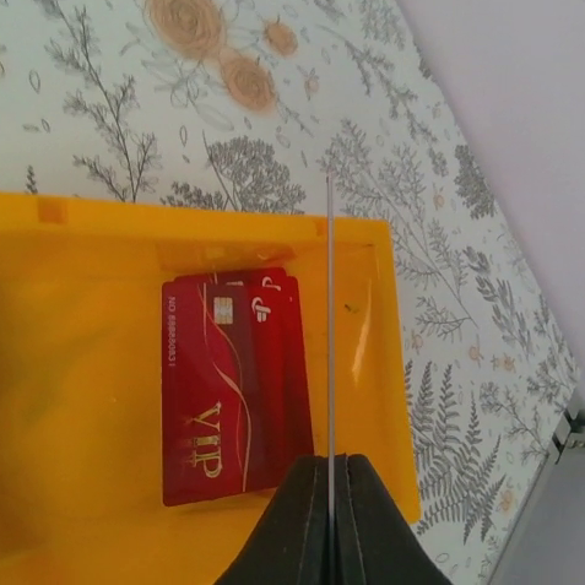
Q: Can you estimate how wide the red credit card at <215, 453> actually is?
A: Roughly 4 cm
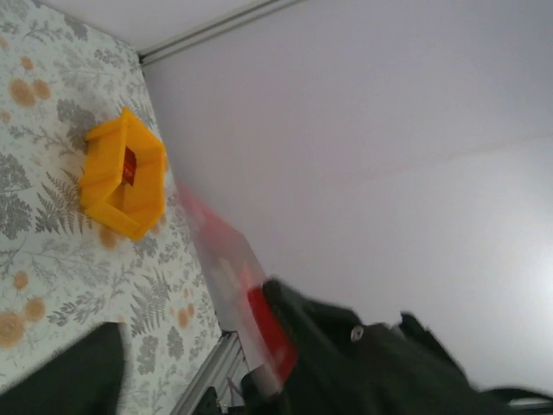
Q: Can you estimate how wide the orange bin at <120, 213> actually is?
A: Roughly 13 cm
